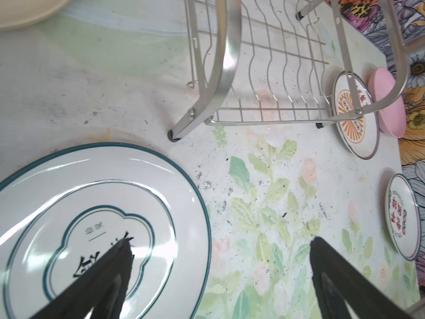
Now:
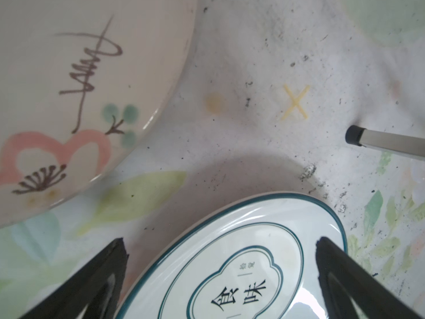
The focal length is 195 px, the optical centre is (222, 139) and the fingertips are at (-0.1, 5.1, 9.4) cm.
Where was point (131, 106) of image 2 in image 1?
out of view
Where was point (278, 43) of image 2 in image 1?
[64, 117]
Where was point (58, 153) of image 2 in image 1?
out of view
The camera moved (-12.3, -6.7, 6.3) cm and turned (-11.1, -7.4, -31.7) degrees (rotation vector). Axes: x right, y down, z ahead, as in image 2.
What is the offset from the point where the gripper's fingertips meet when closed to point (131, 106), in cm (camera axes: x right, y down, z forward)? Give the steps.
Match in image 1: out of view, so can't triangulate
Depth by eye ≈ 8.9 cm
Right of the camera = (x - centre x) * depth / focal length = (131 - 222) * 8.9 / 195 = -4.2 cm
Down from the camera = (y - centre y) * depth / focal length = (106 - 139) * 8.9 / 195 = -1.5 cm
From the fingertips = (right, down, depth) - fingertips = (-4.2, -1.5, 8.9) - (-0.1, 5.1, 9.4) = (-4.1, -6.6, -0.5) cm
Between the fingers? no
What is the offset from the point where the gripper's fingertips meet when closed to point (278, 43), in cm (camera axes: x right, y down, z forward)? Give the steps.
Match in image 1: (64, 117)
Lens distortion: small
Without the rotation = (64, 117) rotated by (11.1, 7.4, 31.7) degrees = (134, 8)
Parallax in x = 134 - 278 = -144 px
Pixels from centre = 134 - 222 = -88 px
Depth = (focal length * move right - pixels from centre * move ahead) / parallax = (195 * (-12.3) - (-88) * 6.3) / (-144) = (-2398.5 - (-554.4)) / (-144) = -1844.1 / (-144) = 12.8 cm
Right of the camera ≈ 3.7 cm
Down from the camera ≈ -5.9 cm
From the fingertips = (right, down, depth) - fingertips = (3.7, -5.9, 12.8) - (-0.1, 5.1, 9.4) = (3.8, -11.0, 3.4) cm
Between the fingers? no
